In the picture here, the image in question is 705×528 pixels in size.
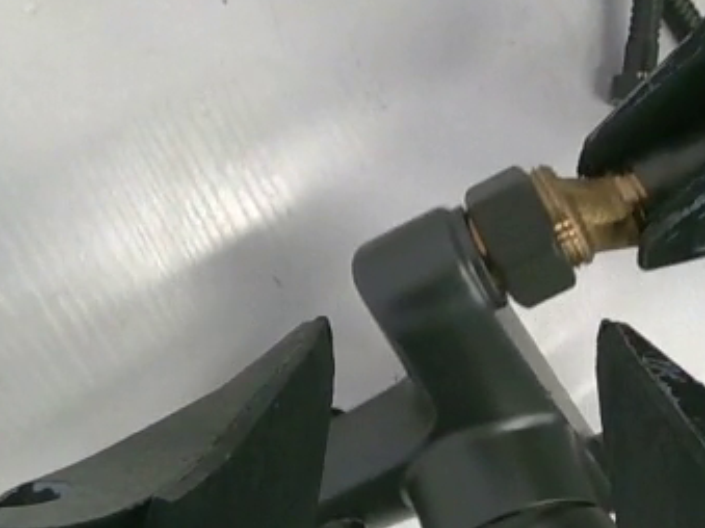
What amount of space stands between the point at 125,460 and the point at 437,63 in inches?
10.30

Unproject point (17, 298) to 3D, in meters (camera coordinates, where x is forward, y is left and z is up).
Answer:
(0.274, 0.104, -0.011)

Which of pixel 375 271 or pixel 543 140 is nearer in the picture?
pixel 375 271

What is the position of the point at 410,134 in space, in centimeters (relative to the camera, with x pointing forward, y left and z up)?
(32.0, -2.3, 5.1)

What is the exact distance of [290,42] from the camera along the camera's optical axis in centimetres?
30.4

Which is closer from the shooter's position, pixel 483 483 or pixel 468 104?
pixel 483 483

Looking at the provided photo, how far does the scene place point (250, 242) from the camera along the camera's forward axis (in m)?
0.299

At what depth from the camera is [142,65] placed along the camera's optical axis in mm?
287

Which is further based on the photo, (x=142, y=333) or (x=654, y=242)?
(x=142, y=333)

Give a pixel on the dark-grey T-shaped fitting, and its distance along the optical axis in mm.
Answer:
(466, 420), 188 mm

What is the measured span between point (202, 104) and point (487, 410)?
162mm

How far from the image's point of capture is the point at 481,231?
0.579 feet

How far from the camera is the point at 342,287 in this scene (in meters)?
0.310

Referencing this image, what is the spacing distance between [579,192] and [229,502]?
114 millimetres

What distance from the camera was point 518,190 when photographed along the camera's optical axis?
17.6 cm

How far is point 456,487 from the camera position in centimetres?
18.5

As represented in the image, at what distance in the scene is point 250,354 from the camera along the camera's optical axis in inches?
11.75

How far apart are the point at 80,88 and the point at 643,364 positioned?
0.223m
